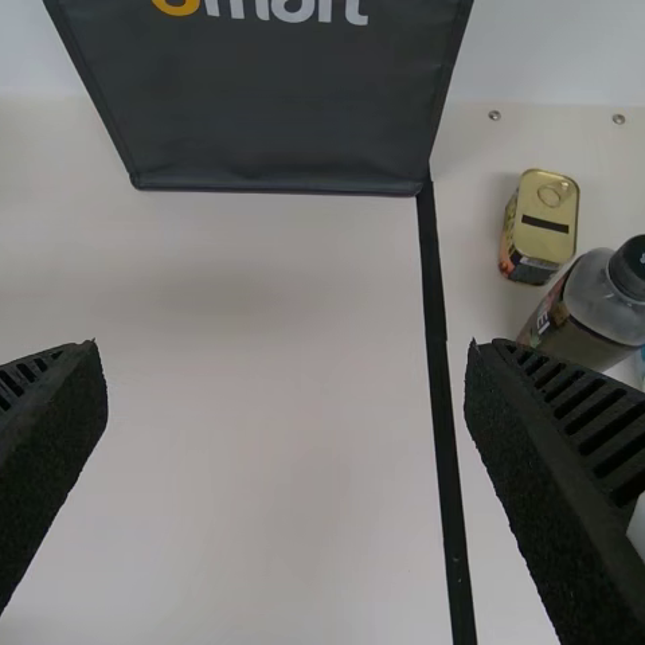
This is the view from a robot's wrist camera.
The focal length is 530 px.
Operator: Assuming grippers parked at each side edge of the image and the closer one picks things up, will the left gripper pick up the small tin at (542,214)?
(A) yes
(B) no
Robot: B
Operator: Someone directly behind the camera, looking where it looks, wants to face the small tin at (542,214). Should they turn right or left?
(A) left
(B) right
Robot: B
